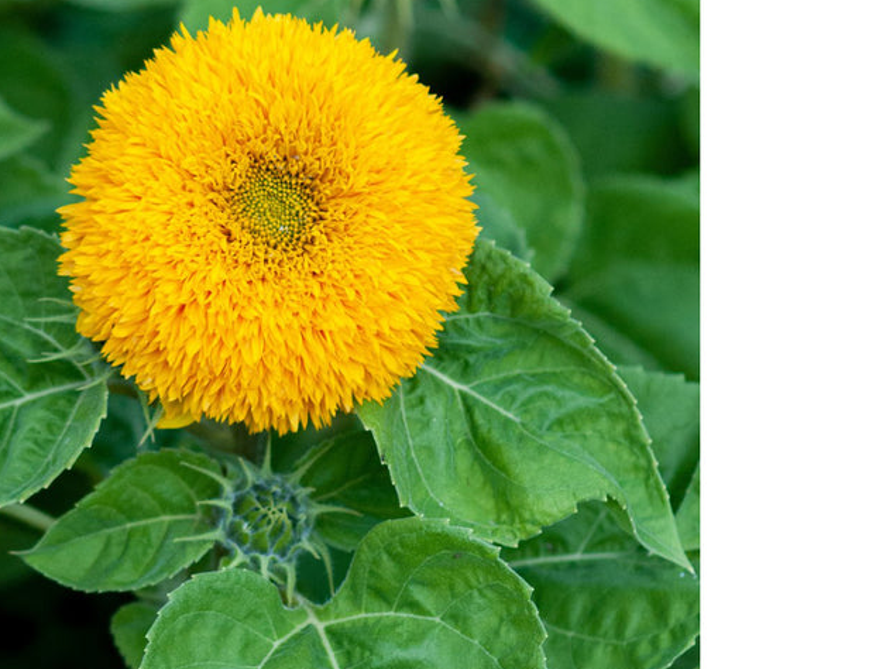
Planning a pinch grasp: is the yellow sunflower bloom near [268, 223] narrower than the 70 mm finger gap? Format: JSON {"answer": false}
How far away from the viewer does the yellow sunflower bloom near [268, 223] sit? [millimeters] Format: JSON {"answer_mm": 651}
